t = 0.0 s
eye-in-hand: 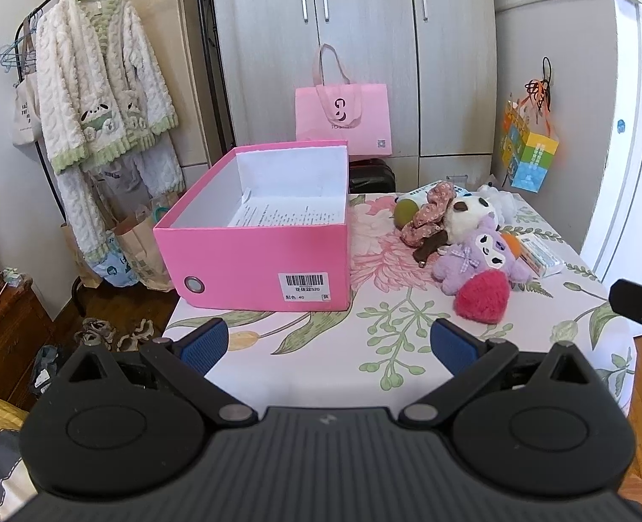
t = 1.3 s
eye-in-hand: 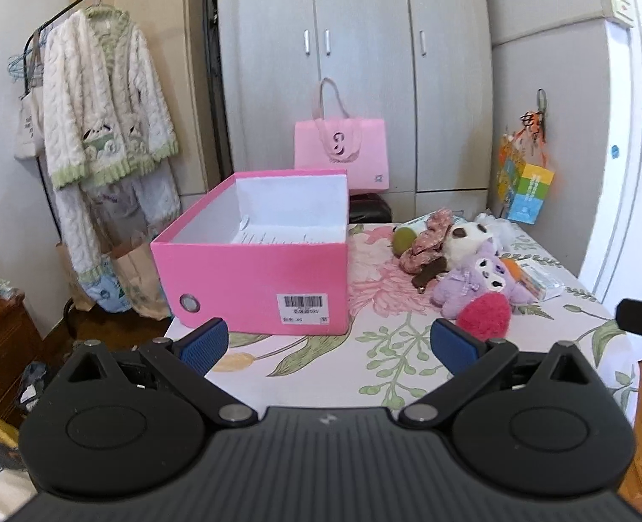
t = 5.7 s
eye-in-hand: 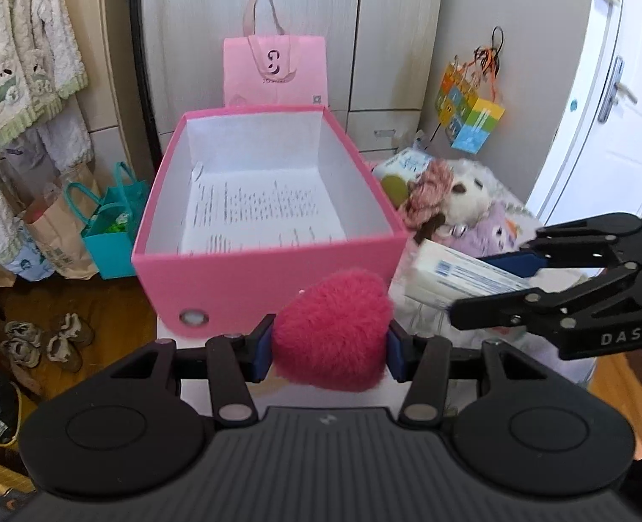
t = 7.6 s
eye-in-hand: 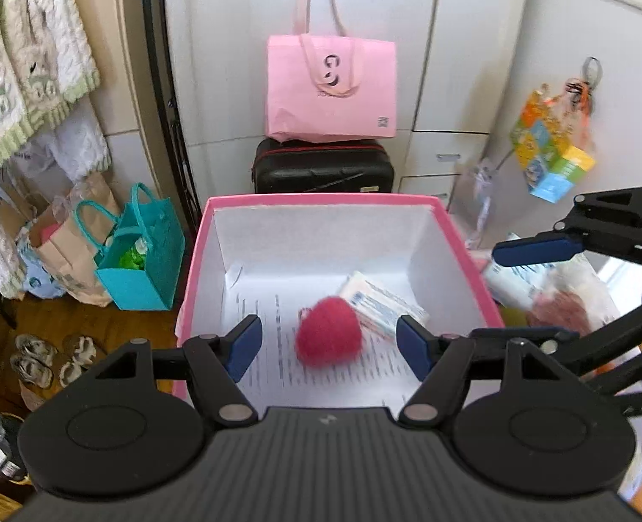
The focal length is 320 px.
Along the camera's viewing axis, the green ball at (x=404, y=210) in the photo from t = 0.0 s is 17.9 inches out.
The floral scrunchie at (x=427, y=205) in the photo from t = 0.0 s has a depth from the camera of 15.8 inches.
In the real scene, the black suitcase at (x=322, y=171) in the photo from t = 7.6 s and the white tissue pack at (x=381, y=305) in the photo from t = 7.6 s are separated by 19.9 inches, point to point.
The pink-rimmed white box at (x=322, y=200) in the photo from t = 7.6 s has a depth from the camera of 10.3 inches.
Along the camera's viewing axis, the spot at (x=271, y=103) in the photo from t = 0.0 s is 40.1 inches out.
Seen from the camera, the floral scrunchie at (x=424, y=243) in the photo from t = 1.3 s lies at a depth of 15.7 inches.
